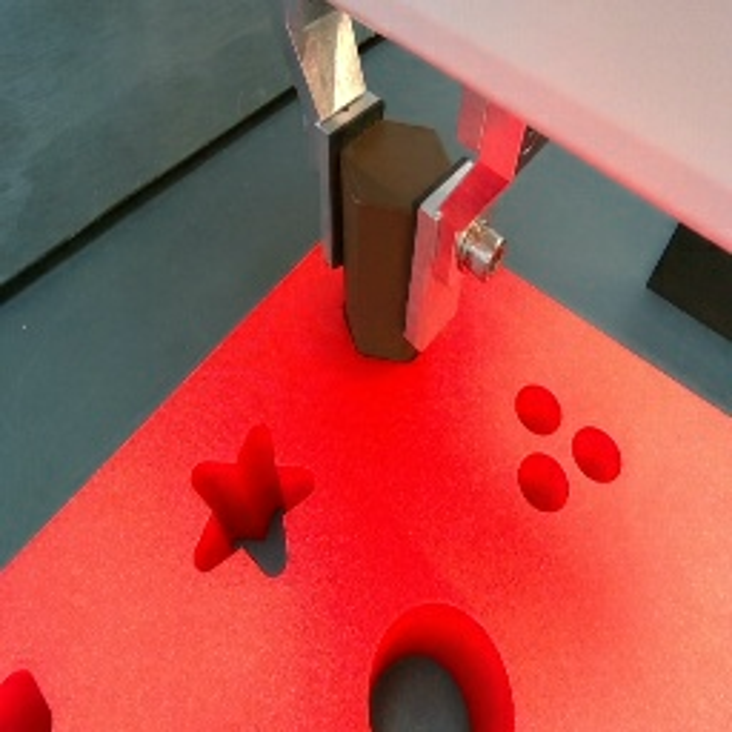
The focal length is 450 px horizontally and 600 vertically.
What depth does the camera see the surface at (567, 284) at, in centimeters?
around 24.4 cm
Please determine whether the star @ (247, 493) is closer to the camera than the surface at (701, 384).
yes
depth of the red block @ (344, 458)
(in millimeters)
around 139 mm
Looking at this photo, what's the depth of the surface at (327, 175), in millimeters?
around 127 mm
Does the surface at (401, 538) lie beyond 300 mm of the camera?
no
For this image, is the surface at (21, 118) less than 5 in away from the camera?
no
